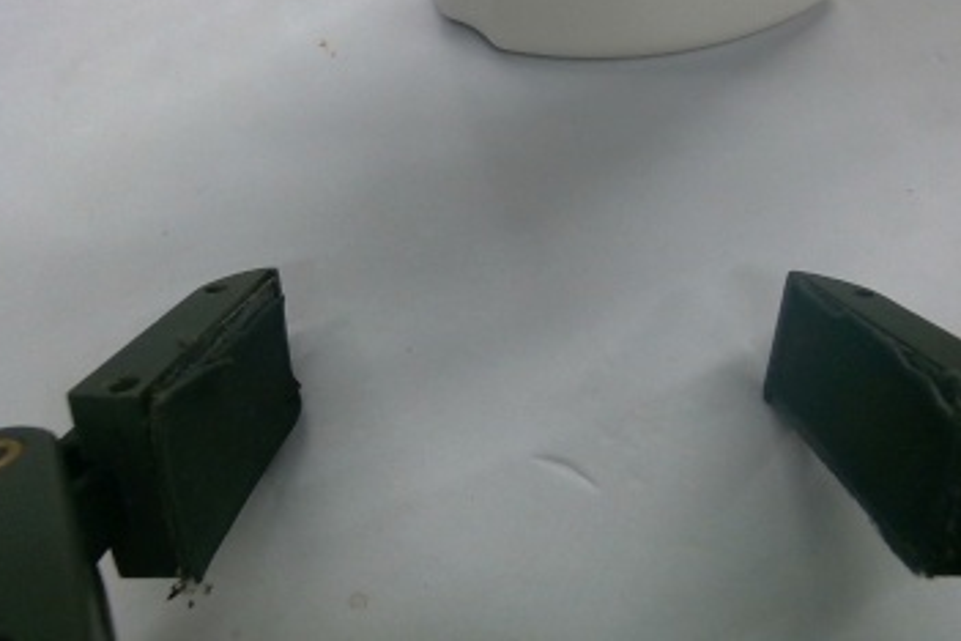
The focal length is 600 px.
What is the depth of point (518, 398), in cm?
10.2
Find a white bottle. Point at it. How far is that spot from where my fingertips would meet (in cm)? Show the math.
Where the fingertips would meet: pixel (546, 323), depth ≈ 11.2 cm
White bottle: pixel (537, 17), depth ≈ 12.8 cm
Ahead = object depth − fingertip depth = 12.8 − 11.2 = 1.6 cm
Right of the fingertips ≈ 0.0 cm
Down from the fingertips ≈ -6.6 cm
Total distance = √(ahead² + right² + down²) = √(1.6² + 0.0² + (-6.6)²) = 6.8 cm
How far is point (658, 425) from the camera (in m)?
0.100
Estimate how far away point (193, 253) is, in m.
0.113
